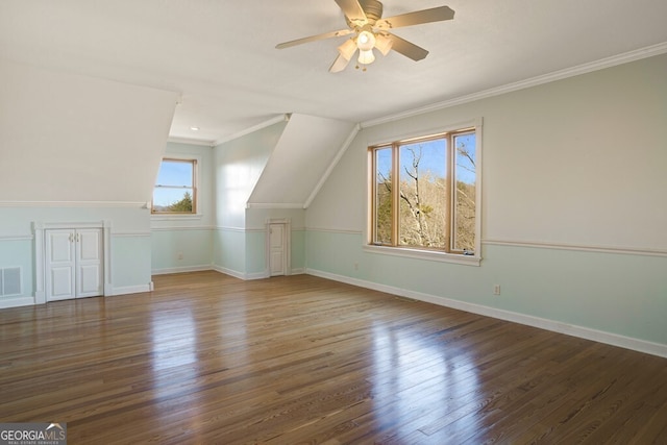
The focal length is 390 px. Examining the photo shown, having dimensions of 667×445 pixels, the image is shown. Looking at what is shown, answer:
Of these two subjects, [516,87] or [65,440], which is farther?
[516,87]

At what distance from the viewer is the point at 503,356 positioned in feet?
10.7

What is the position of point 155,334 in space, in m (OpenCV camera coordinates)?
(-1.75, 1.10, 3.84)

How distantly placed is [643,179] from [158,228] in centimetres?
710

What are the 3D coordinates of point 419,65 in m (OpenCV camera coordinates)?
(0.80, -1.47, 3.63)

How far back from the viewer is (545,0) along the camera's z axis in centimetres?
252

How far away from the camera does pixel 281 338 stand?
373 centimetres

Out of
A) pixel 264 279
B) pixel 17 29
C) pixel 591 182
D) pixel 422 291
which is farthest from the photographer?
pixel 264 279

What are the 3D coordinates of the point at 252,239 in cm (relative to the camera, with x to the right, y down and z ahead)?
(-140, 29, 674)

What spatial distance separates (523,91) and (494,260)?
185 centimetres

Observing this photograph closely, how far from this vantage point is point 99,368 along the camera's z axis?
3029 mm

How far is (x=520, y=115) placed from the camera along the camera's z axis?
4164 millimetres

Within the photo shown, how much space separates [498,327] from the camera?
4027 millimetres

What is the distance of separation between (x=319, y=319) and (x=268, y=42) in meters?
2.84

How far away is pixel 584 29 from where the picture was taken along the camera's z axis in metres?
2.92

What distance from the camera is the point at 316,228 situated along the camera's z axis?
7.09m

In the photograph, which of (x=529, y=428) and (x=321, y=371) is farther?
(x=321, y=371)

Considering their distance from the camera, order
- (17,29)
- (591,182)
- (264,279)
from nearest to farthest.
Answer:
(17,29), (591,182), (264,279)

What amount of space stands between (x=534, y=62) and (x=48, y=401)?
4.61 m

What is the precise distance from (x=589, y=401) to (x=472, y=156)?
9.58 feet

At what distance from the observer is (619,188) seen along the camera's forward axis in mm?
3477

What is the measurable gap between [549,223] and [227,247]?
5.37 metres
